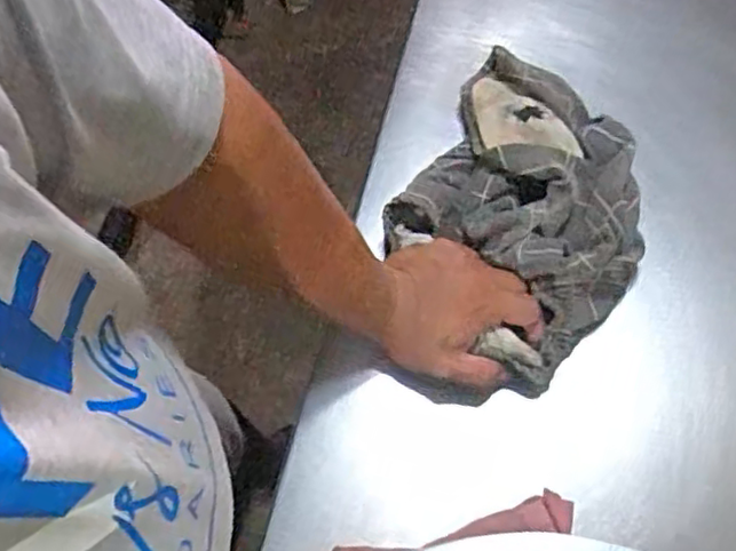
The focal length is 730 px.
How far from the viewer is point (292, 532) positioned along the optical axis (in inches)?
22.70

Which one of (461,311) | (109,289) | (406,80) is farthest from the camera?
(406,80)

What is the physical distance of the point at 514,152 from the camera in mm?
586

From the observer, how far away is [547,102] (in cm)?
62.3

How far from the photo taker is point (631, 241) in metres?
0.575

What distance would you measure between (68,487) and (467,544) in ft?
0.795

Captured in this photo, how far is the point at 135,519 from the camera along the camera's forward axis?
0.303 metres

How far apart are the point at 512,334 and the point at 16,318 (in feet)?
1.267

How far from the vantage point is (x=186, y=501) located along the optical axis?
1.111 feet

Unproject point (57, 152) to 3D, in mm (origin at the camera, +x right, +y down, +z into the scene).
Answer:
(-121, -48, 294)

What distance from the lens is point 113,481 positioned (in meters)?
0.279

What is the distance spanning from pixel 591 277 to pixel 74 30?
0.410 meters

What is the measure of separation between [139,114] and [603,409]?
3.175ft

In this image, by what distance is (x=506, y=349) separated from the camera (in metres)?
0.548

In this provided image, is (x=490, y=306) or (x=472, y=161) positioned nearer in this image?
(x=490, y=306)

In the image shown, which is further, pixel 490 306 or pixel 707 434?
pixel 707 434

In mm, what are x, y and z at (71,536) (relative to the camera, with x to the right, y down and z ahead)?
(-107, 95, 271)

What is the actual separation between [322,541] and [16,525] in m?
0.373

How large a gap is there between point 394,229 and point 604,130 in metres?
0.206

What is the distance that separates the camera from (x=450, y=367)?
1.773 feet

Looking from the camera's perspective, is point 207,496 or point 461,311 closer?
point 207,496

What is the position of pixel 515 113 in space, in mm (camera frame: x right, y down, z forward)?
(129, -141, 627)

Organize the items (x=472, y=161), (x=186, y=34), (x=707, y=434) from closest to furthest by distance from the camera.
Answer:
(x=186, y=34) < (x=472, y=161) < (x=707, y=434)
